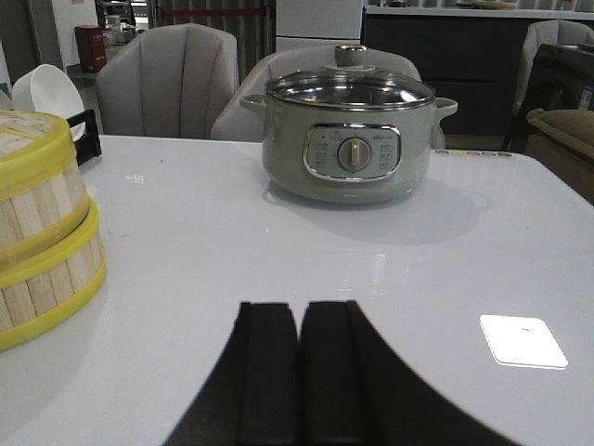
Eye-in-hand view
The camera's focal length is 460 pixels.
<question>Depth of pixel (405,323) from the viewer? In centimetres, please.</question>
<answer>Roughly 39.9 cm.</answer>
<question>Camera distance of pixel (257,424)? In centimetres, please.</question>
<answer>Roughly 7.9 cm.</answer>
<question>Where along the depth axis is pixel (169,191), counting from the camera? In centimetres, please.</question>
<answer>Roughly 66.1 cm.</answer>
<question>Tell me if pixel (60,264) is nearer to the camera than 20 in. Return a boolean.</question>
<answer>True</answer>
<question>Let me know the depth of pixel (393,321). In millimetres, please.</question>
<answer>Roughly 402 mm.</answer>
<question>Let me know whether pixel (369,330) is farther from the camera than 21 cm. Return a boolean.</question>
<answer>False</answer>
